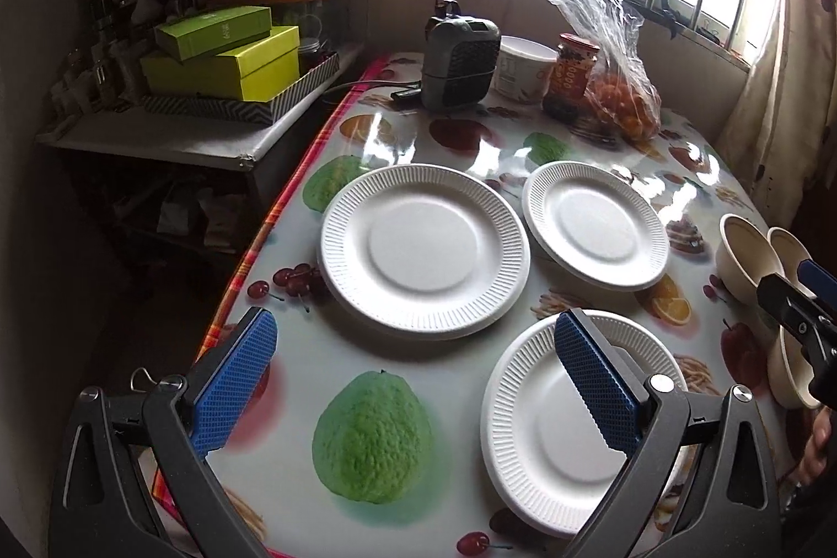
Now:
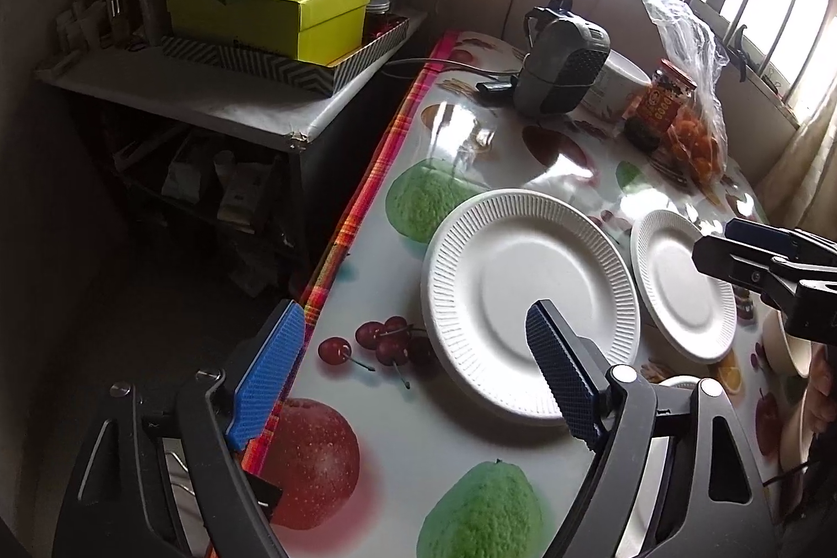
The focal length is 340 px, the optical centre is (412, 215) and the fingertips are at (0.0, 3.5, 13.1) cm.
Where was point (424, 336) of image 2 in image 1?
[320, 275]
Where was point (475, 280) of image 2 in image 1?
[363, 234]
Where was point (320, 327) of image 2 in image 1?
[250, 276]
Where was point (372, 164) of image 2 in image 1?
[298, 168]
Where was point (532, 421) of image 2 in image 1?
[414, 336]
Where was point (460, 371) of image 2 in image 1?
[347, 299]
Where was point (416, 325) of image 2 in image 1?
[317, 268]
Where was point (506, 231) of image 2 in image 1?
[394, 196]
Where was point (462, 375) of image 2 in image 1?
[349, 302]
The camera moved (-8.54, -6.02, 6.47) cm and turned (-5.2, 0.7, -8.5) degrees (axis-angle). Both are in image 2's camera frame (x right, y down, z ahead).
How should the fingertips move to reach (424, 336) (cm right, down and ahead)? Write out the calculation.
Same point in image 1: (320, 275)
Lens distortion: small
Corrected for the turn = (320, 275) rotated by (5.2, -0.7, 8.5) degrees = (311, 229)
Shift in x = 311 - 424 = -113 px
Pixels from centre = 311 - 412 = -101 px
Depth = (focal length * move right - pixels from centre * move ahead) / shift = (340 * (-8.54) - (-101) * 6.47) / (-113) = (-2903.6 - (-653.47)) / (-113) = -2250.13 / (-113) = 19.9 cm
Right of the camera ≈ 0.8 cm
Down from the camera ≈ 7.4 cm
From the fingertips = (right, down, depth) - fingertips = (0.8, 7.4, 19.9) - (0.0, 3.5, 13.1) = (0.8, 3.9, 6.8) cm
Between the fingers? no
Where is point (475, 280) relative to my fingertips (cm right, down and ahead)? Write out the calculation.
Same point in image 1: (363, 234)
Lens distortion: small
Corrected for the turn = (363, 234) rotated by (5.2, -0.7, 8.5) degrees = (359, 195)
Shift in x = 359 - 475 = -116 px
Pixels from centre = 359 - 412 = -53 px
Depth = (focal length * move right - pixels from centre * move ahead) / shift = (340 * (-8.54) - (-53) * 6.47) / (-116) = (-2903.6 - (-342.91)) / (-116) = -2560.69 / (-116) = 22.1 cm
Right of the camera = (x - centre x) * depth / focal length = (475 - 412) * 22.1 / 340 = 4.1 cm
Down from the camera = (y - centre y) * depth / focal length = (280 - 215) * 22.1 / 340 = 4.2 cm
From the fingertips = (right, down, depth) - fingertips = (4.1, 4.2, 22.1) - (0.0, 3.5, 13.1) = (4.1, 0.7, 9.0) cm
Between the fingers? no
